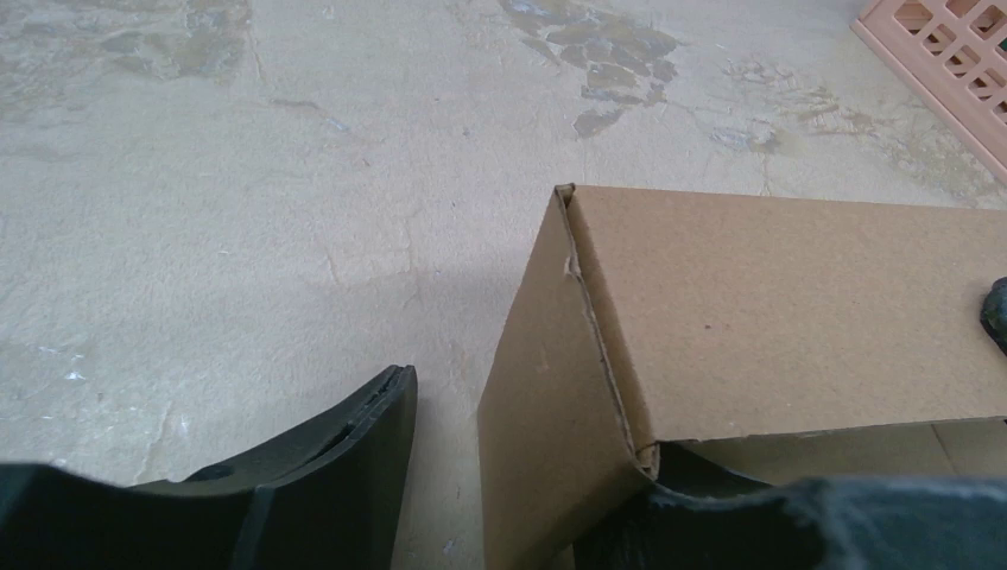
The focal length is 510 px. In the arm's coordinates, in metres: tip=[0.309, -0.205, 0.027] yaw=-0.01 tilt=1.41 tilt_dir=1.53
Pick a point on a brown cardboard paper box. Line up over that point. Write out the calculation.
Brown cardboard paper box: at (746, 325)
Spot straight below the gripper: (484, 376)
Gap right in the image ≈ 0.030 m
Gap up in the image ≈ -0.020 m (as if seen from straight overhead; perspective puts the point's pixel above the landing spot)
Image right, in the arm's axes = (cos(yaw), sin(yaw)) = (cos(-0.01), sin(-0.01)) = (1.000, -0.010)
Image up, in the arm's axes = (-sin(yaw), cos(yaw)) = (0.010, 1.000)
Move = gap right * image right + gap up * image up = 0.030 * (1.000, -0.010) + (-0.020) * (0.010, 1.000) = (0.030, -0.020) m
Goal = tip + move = (0.309, -0.205) + (0.030, -0.020) = (0.339, -0.225) m
Length of the move = sqrt(0.030^2 + (-0.020)^2) = 0.036 m
Lined up before moving (within 0.02 m)? 0.036 >= 0.02, so no
